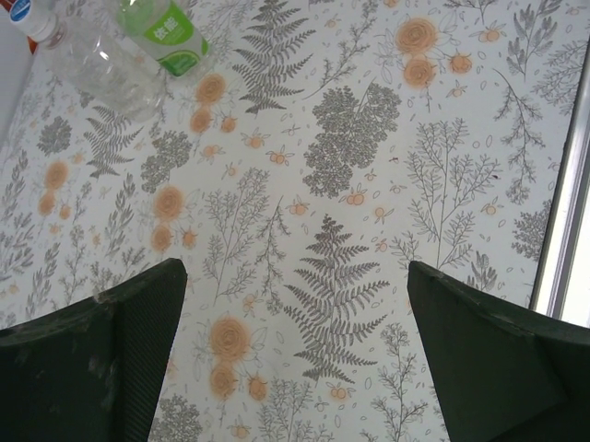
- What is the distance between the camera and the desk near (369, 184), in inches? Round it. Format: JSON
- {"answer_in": 14}
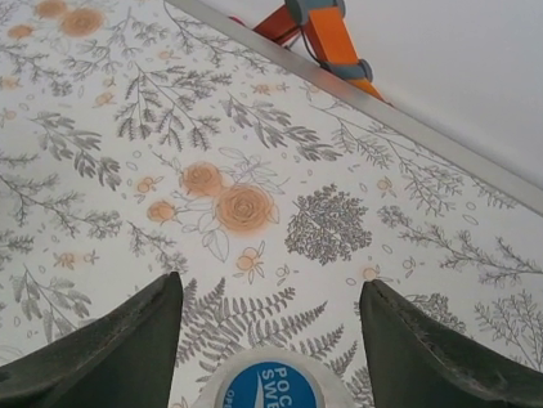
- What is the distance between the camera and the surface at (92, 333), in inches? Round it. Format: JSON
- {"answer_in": 4}
